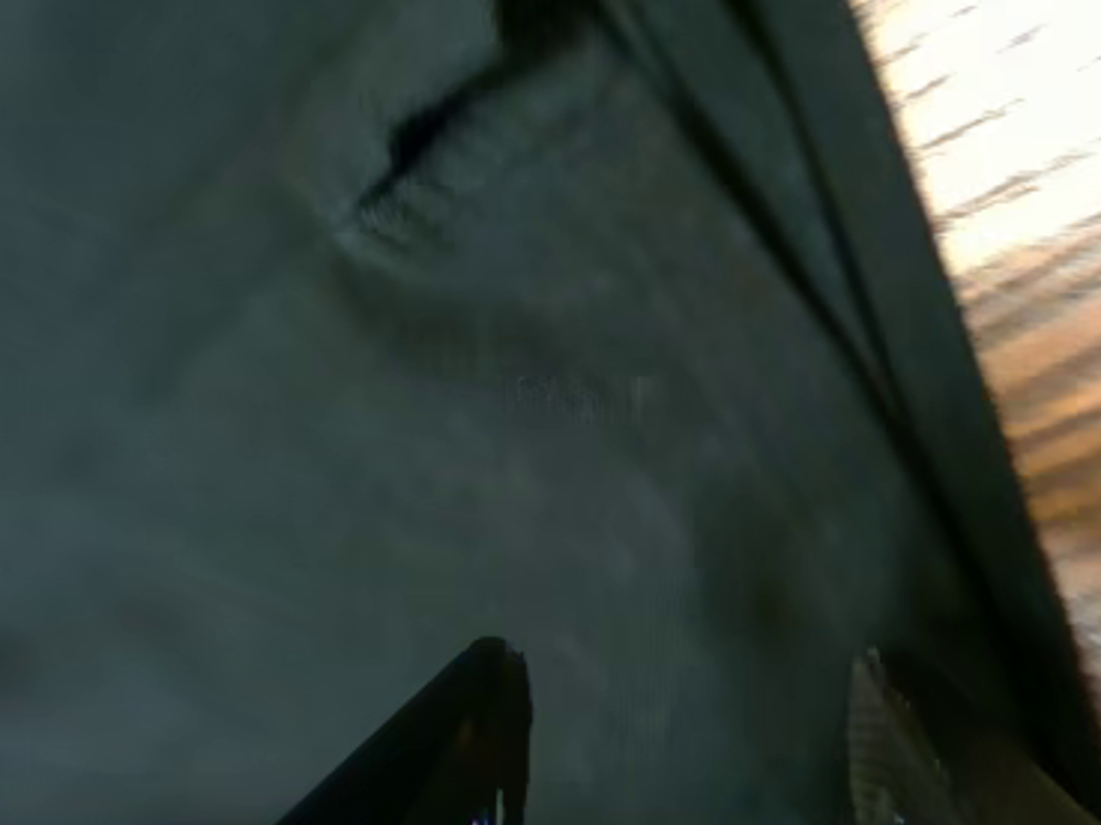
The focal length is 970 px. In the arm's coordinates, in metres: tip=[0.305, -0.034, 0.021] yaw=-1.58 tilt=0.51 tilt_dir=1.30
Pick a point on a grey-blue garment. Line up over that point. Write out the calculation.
Grey-blue garment: pixel (237, 411)
Where the gripper would land: (814, 542)
Offset right in the picture ~ -0.118 m
Offset up in the picture ~ -0.007 m (as if seen from straight overhead; perspective puts the point's pixel above the landing spot)
Picture right, in the arm's axes = (cos(yaw), sin(yaw)) = (cos(-1.58), sin(-1.58)) = (-0.009, -1.000)
Picture up, in the arm's axes = (-sin(yaw), cos(yaw)) = (1.000, -0.009)
Move = offset right * picture right + offset up * picture up = -0.118 * (-0.009, -1.000) + (-0.007) * (1.000, -0.009) = (-0.006, 0.118) m
Target = tip + move = (0.305, -0.034) + (-0.006, 0.118) = (0.299, 0.084) m
Length of the move = sqrt((-0.006)**2 + 0.118**2) = 0.118 m
Lined up before the move (within 0.02 m)? 0.118 >= 0.02, so no
